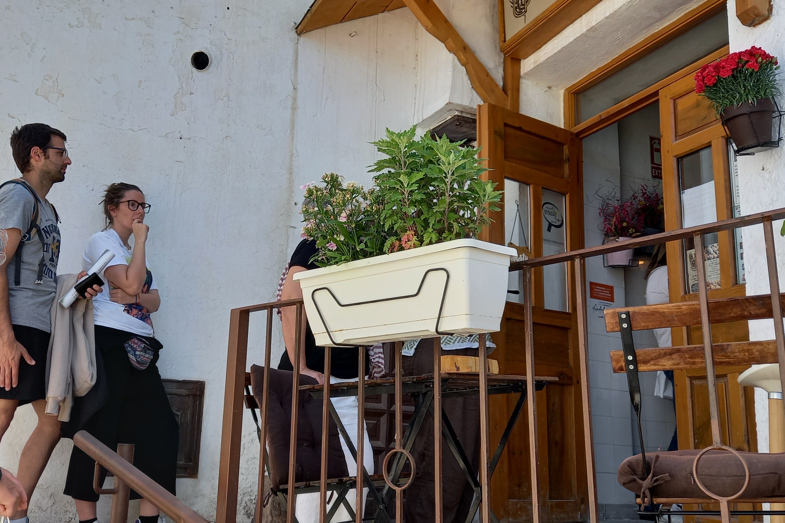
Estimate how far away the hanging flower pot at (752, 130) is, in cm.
330.1
